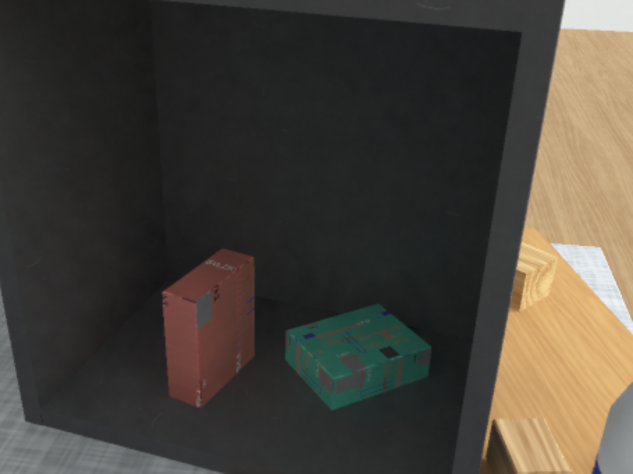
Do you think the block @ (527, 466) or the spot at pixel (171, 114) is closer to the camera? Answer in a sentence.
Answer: Looking at the block @ (527, 466) and the spot at pixel (171, 114), what sits nearer the lens is the block @ (527, 466).
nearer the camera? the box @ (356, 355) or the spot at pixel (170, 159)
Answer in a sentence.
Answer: Between the box @ (356, 355) and the spot at pixel (170, 159), the lens is nearest to the box @ (356, 355).
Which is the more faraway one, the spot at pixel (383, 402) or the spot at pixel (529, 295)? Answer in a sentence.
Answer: Of the spot at pixel (383, 402) and the spot at pixel (529, 295), the camera is farther from the spot at pixel (529, 295).
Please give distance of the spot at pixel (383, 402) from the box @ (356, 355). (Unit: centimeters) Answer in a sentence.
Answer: The 3D distance between the spot at pixel (383, 402) and the box @ (356, 355) comes to 3.8 cm.
